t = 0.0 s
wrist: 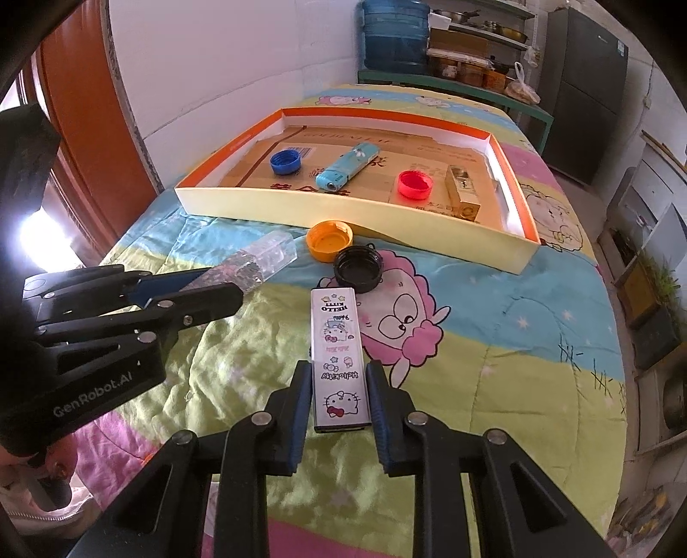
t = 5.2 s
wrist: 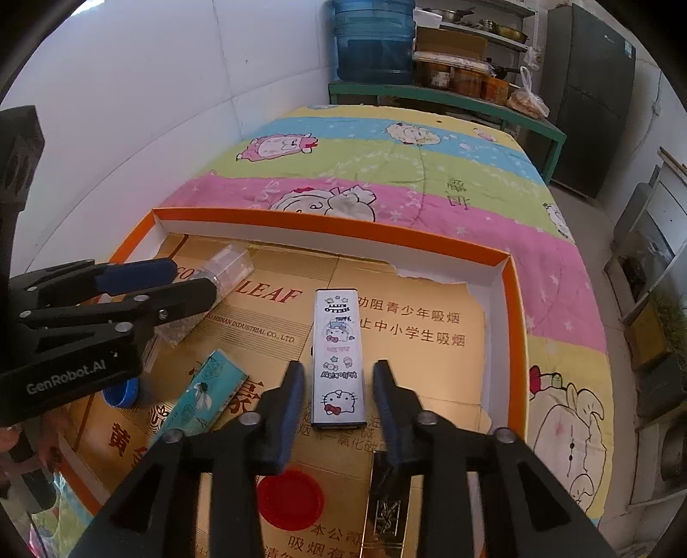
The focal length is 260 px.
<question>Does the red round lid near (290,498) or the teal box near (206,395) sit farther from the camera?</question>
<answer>The teal box is further.</answer>
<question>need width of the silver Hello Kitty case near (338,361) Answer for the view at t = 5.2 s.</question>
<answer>It's about 0.024 meters across.</answer>
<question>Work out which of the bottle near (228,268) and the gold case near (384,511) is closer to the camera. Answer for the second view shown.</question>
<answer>It looks like the gold case is nearer.</answer>
